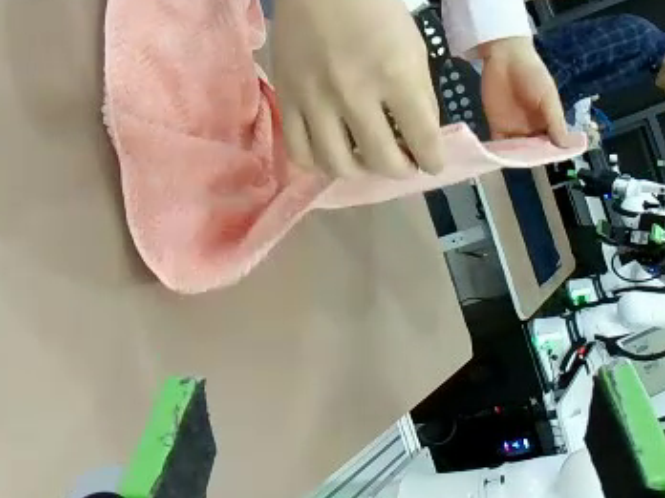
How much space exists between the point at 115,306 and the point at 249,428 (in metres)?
0.19

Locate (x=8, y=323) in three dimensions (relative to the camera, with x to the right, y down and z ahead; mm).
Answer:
(-238, 57, 471)

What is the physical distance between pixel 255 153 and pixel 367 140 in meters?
0.34

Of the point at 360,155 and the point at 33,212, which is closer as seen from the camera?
the point at 360,155

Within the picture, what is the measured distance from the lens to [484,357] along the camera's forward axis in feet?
7.24

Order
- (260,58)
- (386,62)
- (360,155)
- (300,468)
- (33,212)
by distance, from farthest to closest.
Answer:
(260,58) > (300,468) > (33,212) > (360,155) > (386,62)

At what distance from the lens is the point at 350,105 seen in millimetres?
431

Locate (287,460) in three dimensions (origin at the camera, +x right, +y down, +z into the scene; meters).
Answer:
(-0.049, 0.222, 0.704)

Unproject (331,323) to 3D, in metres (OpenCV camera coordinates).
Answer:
(-0.002, 0.093, 0.866)

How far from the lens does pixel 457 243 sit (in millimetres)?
2260

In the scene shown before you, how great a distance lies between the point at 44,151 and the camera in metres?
0.54

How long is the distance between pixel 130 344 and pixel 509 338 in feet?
5.74

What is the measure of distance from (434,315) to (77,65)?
741 millimetres

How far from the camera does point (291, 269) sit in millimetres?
821

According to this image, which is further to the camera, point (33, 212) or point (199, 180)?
point (199, 180)

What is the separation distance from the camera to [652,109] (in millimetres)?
4394

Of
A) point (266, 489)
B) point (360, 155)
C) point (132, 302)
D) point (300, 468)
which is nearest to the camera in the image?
point (360, 155)

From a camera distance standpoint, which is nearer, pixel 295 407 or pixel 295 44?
pixel 295 44

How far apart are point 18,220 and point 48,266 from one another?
0.143 ft

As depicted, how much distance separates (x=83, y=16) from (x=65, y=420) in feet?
1.24

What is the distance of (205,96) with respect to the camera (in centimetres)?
71.3

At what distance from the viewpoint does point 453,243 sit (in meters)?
2.27

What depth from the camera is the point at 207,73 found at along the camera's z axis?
0.72 m
